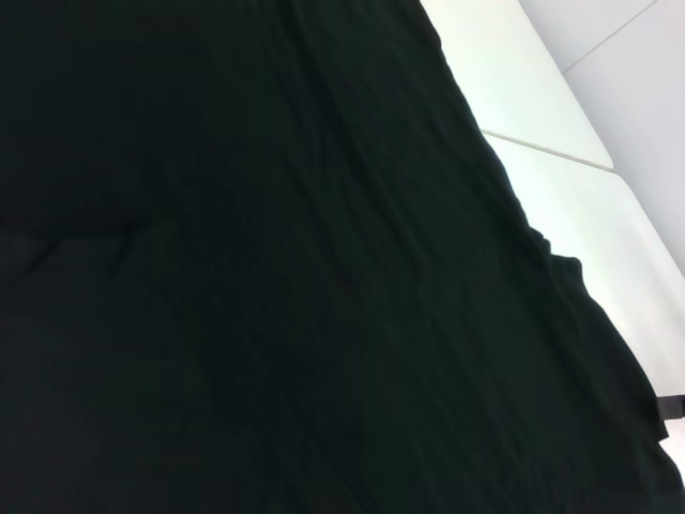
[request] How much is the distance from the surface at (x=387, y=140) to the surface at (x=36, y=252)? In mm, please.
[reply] roughly 288 mm
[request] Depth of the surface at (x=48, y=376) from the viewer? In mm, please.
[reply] The depth is 227 mm.
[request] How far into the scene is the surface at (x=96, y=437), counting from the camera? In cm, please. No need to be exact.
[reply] The surface at (x=96, y=437) sits about 23 cm away.
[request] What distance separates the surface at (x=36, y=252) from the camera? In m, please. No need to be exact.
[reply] Around 0.25 m.
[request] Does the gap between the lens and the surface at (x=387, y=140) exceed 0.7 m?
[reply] no
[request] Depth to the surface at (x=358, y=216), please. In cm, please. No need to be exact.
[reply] Maybe 40 cm.
